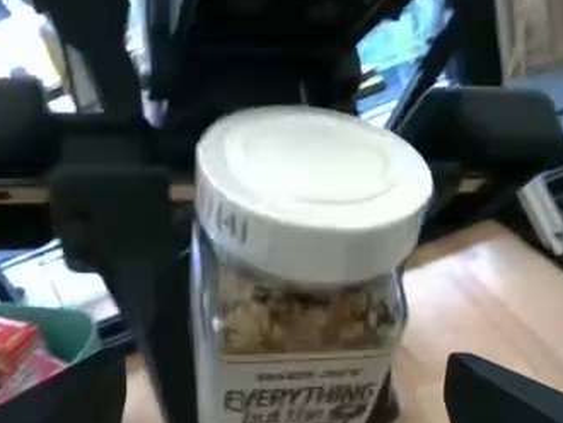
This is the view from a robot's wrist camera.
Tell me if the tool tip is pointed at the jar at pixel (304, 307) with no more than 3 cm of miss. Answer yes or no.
Yes.
